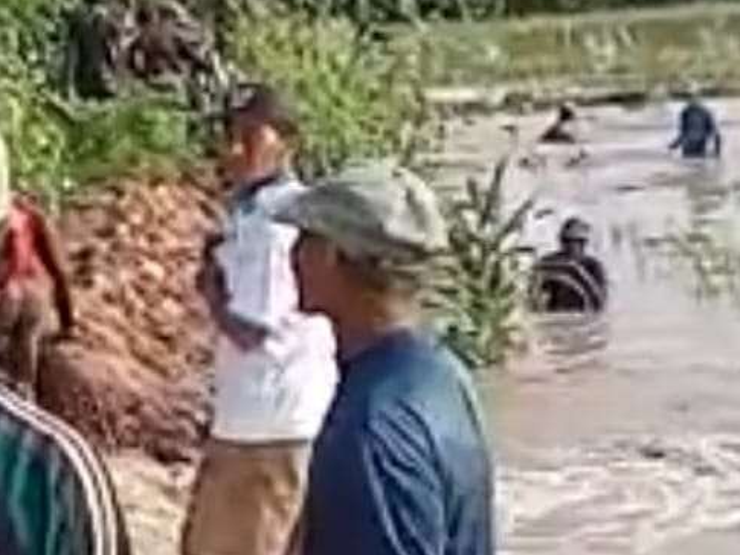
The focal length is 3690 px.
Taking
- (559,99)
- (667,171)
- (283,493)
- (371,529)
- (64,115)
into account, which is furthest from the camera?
(559,99)

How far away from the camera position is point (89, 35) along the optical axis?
20024mm

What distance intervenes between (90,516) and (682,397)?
15027 mm

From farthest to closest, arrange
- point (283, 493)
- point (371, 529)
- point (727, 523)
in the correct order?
1. point (727, 523)
2. point (283, 493)
3. point (371, 529)

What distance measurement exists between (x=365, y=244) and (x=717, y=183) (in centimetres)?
2746

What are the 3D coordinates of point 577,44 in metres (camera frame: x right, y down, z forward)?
(2.93, -3.29, 52.52)

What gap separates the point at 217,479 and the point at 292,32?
11913 mm

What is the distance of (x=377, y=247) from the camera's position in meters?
4.46

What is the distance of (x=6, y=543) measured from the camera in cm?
320

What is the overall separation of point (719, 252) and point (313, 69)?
6387 millimetres

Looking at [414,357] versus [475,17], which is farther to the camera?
[475,17]

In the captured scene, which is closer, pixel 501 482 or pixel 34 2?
pixel 501 482

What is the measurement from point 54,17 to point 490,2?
32344mm

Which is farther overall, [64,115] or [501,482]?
[64,115]

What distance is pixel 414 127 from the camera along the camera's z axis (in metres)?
20.2

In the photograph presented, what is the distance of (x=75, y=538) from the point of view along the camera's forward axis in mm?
3230

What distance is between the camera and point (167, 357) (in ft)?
50.0

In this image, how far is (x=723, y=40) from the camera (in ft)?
173

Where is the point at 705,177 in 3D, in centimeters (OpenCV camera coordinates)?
(290, -87, 3229)

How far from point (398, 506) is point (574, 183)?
27.7 m

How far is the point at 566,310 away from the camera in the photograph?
2143 centimetres

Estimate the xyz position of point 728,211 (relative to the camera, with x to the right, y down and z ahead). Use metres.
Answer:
(2.78, -0.52, 29.09)

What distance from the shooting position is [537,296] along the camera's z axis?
21.0 metres
